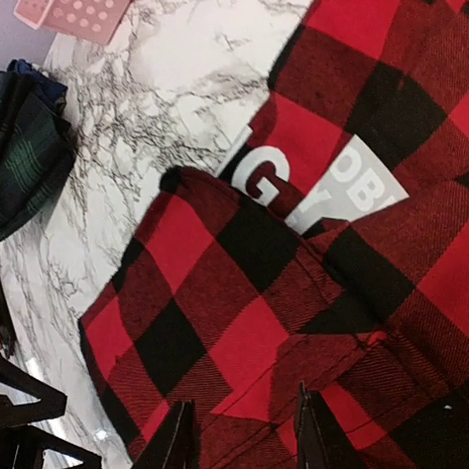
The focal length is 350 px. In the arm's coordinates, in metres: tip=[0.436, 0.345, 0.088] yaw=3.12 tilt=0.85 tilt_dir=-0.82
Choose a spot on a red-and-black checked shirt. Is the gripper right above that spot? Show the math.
Red-and-black checked shirt: at (417, 312)
Going straight down, the gripper lands at: (296, 385)
Gap right in the image: about 0.042 m
Gap up in the image: about 0.027 m
Image right, in the arm's axes = (cos(yaw), sin(yaw)) = (cos(3.12), sin(3.12)) = (-1.000, 0.022)
Image up, in the arm's axes = (-sin(yaw), cos(yaw)) = (-0.022, -1.000)
Move = gap right * image right + gap up * image up = 0.042 * (-1.000, 0.022) + 0.027 * (-0.022, -1.000) = (-0.043, -0.026) m
New position = tip + move = (0.436, 0.345) + (-0.043, -0.026) = (0.393, 0.319) m
Distance to move = sqrt((-0.043)^2 + (-0.026)^2) = 0.050 m
Lined up (within 0.02 m)? 0.050 >= 0.02, so no
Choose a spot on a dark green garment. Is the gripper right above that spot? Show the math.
Dark green garment: at (15, 155)
Going straight down, the gripper lands at: (296, 385)
Gap right in the image: about -0.318 m
Gap up in the image: about 0.172 m
Image right, in the arm's axes = (cos(yaw), sin(yaw)) = (cos(3.12), sin(3.12)) = (-1.000, 0.022)
Image up, in the arm's axes = (-sin(yaw), cos(yaw)) = (-0.022, -1.000)
Move = gap right * image right + gap up * image up = -0.318 * (-1.000, 0.022) + 0.172 * (-0.022, -1.000) = (0.314, -0.179) m
New position = tip + move = (0.436, 0.345) + (0.314, -0.179) = (0.750, 0.166) m
Distance to move = sqrt(0.314^2 + (-0.179)^2) = 0.361 m
Lined up (within 0.02 m)? 0.361 >= 0.02, so no
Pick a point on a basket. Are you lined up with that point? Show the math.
Basket: at (92, 20)
Going straight down, the gripper lands at: (296, 385)
Gap right in the image: about -0.210 m
Gap up in the image: about 0.298 m
Image right, in the arm's axes = (cos(yaw), sin(yaw)) = (cos(3.12), sin(3.12)) = (-1.000, 0.022)
Image up, in the arm's axes = (-sin(yaw), cos(yaw)) = (-0.022, -1.000)
Move = gap right * image right + gap up * image up = -0.210 * (-1.000, 0.022) + 0.298 * (-0.022, -1.000) = (0.203, -0.303) m
New position = tip + move = (0.436, 0.345) + (0.203, -0.303) = (0.639, 0.042) m
Distance to move = sqrt(0.203^2 + (-0.303)^2) = 0.365 m
Lined up (within 0.02 m)? 0.365 >= 0.02, so no
